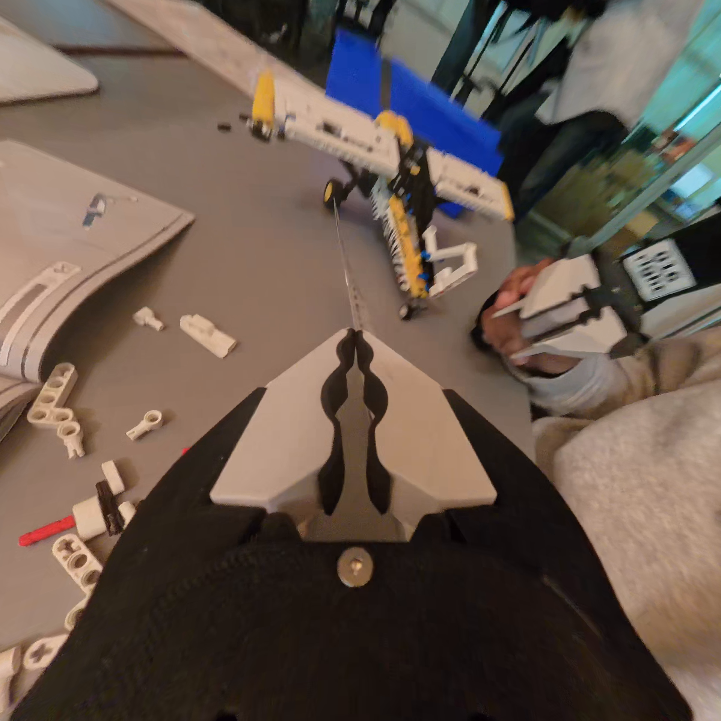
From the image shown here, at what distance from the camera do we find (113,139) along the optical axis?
26.7 cm

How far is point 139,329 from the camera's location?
18.2 centimetres

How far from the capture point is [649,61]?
51.66 inches

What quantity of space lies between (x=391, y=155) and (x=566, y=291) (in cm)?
20.0

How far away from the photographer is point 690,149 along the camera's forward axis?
8.721ft

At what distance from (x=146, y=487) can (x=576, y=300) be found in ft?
0.911

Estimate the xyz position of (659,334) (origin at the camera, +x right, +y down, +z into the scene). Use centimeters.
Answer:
(239.4, -21.2, 242.4)

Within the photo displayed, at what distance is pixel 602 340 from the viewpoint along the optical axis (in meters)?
0.186

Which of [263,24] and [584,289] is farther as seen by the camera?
[263,24]

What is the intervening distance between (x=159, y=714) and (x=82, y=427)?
152 millimetres

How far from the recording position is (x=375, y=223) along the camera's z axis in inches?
15.16

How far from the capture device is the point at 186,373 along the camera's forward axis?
17.9 centimetres

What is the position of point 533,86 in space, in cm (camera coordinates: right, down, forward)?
(89.1, -141.4, 155.9)

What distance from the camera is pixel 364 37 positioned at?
3.177m

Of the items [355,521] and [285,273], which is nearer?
[355,521]

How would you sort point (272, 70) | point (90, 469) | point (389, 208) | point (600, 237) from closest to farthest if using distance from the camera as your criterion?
point (90, 469) → point (389, 208) → point (272, 70) → point (600, 237)

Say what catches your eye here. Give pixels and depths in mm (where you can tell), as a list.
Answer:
- open instruction booklet (58, 234): 172 mm
- blue box (395, 97)
- thin sticker sheet (347, 269): 304 mm
- red axle (47, 530): 117 mm

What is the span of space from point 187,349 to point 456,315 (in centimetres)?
27.0
